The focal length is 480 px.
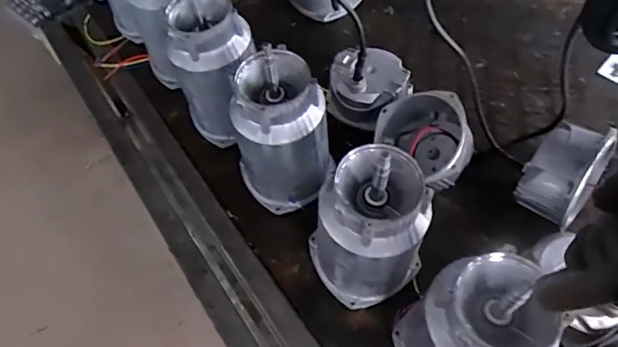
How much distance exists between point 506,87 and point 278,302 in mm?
526

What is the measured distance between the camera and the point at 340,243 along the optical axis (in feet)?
1.636

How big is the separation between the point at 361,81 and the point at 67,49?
681mm

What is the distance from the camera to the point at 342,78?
74.4cm

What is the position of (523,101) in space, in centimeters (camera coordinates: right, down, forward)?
(35.7, -12.0, 79.3)

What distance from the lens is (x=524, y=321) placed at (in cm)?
42.3

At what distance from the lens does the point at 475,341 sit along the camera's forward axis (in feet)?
1.317

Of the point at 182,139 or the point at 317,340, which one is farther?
the point at 182,139

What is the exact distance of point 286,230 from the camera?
69.1cm

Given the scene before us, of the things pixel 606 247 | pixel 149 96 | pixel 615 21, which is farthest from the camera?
pixel 149 96

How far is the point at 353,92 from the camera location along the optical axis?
0.736m

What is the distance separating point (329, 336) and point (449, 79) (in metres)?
0.469

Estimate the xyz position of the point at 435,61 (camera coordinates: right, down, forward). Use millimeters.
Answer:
(225, -200, 846)

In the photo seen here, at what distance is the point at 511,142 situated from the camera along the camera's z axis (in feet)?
2.423

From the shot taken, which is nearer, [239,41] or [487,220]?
[239,41]

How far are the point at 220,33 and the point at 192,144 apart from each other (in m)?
0.217

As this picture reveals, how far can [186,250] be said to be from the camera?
676 millimetres

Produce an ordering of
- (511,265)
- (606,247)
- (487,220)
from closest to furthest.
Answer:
1. (606,247)
2. (511,265)
3. (487,220)

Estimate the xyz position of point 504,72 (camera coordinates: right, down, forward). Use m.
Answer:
(0.342, -0.177, 0.832)

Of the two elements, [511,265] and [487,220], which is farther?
[487,220]

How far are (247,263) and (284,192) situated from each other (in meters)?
0.112

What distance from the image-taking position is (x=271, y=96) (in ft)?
1.919

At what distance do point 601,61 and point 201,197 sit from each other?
71.1 cm
